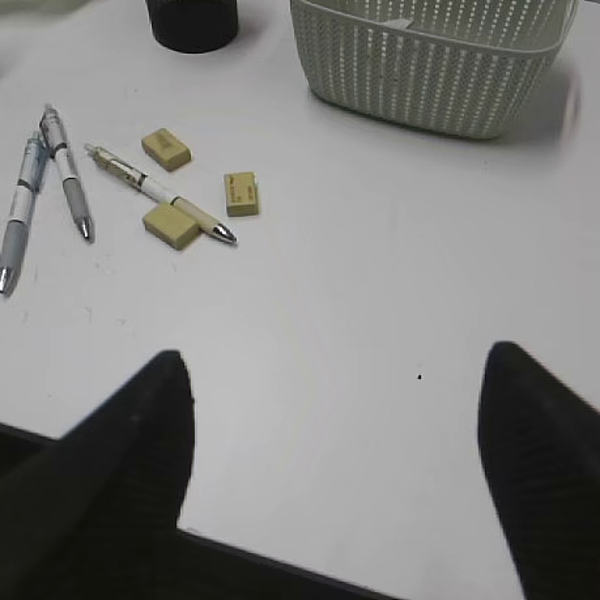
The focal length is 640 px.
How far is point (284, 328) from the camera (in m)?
0.39
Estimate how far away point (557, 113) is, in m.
0.53
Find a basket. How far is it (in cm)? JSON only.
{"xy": [438, 51], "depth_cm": 44.1}
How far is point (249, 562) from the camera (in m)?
0.32
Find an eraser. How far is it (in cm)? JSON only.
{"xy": [162, 145], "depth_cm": 47.5}
